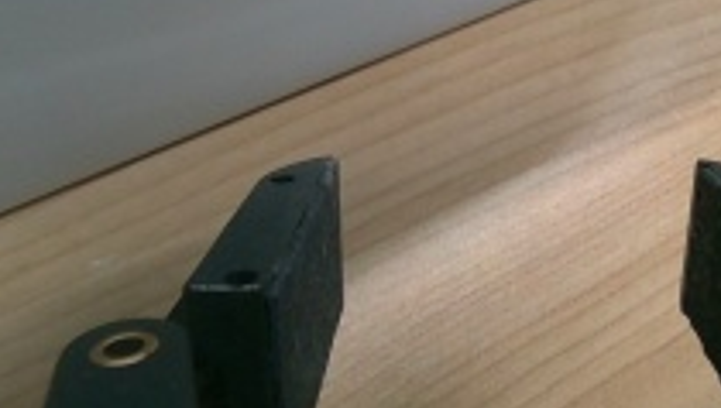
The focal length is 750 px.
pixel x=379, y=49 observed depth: 0.159 m
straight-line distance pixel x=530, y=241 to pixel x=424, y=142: 0.031 m
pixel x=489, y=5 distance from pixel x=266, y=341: 0.118 m
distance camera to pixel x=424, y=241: 0.148 m
